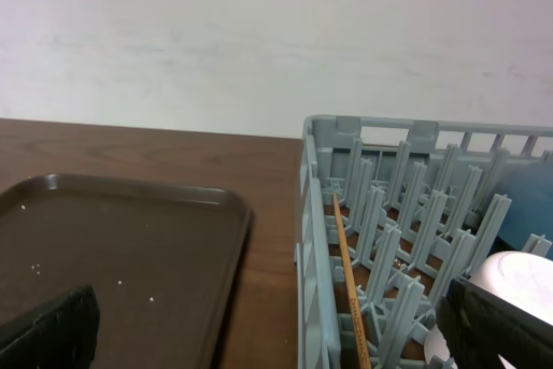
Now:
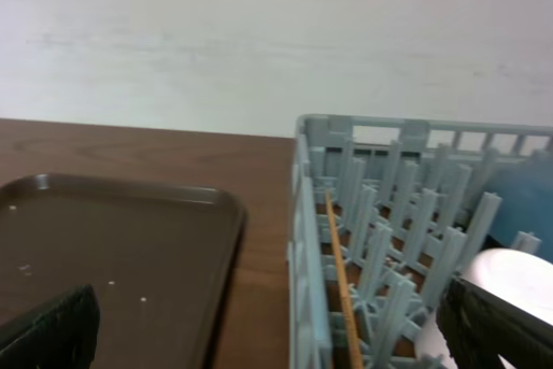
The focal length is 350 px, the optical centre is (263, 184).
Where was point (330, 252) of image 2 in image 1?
[338, 253]
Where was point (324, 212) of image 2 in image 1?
[332, 213]
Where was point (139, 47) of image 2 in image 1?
[147, 49]
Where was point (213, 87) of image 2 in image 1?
[221, 88]
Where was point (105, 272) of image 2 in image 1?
[114, 272]
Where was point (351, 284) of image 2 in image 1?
[359, 286]
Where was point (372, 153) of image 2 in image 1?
[380, 154]
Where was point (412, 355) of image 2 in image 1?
[421, 358]
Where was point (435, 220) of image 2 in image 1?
[443, 221]
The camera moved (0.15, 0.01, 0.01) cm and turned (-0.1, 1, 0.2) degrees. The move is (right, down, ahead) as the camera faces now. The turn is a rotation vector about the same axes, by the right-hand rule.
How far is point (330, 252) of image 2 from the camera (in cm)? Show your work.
Same point in image 1: (338, 253)
Lens distortion: small
Corrected for the turn = (338, 253) rotated by (0.1, -1, -0.2) degrees = (332, 252)
Disparity in x = 332 - 330 = 2 px, too small to triangulate
Estimated depth ≈ 34.9 cm
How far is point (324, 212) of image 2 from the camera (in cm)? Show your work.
Same point in image 1: (332, 213)
Lens distortion: small
Corrected for the turn = (332, 213) rotated by (0.1, -1, -0.2) degrees = (326, 212)
Disparity in x = 326 - 324 = 2 px, too small to triangulate
Estimated depth ≈ 41.2 cm
